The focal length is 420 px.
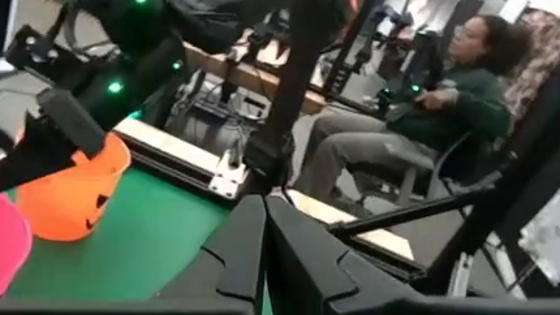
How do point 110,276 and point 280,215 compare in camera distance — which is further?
point 110,276

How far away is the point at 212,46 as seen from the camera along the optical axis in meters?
0.403

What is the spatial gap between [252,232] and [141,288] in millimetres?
501

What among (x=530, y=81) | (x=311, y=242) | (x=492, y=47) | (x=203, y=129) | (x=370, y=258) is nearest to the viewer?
(x=311, y=242)

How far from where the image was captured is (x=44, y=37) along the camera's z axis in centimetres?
31.8

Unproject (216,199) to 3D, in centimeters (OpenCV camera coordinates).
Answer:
(-11.7, 7.7, 76.4)

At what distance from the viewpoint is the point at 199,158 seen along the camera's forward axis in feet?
2.879

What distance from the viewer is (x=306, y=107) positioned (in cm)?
171.2

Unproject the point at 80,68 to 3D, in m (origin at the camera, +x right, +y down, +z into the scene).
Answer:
(-0.168, -0.075, 0.335)

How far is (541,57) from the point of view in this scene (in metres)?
3.650

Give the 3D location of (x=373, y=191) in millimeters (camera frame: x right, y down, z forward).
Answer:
(469, 176, 2253)

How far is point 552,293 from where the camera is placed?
2591 mm

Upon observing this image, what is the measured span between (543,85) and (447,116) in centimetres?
206.3

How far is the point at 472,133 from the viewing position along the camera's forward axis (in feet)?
6.605

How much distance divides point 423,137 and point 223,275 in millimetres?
2127

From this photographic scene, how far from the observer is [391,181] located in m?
2.162

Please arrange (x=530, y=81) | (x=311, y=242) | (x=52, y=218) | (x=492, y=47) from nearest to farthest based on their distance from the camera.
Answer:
(x=311, y=242), (x=52, y=218), (x=492, y=47), (x=530, y=81)

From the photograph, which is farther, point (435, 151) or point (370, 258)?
point (435, 151)

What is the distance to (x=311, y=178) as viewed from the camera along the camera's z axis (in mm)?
2148

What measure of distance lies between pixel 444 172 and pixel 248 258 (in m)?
2.212

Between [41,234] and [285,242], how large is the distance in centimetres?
54.0

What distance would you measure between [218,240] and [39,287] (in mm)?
487
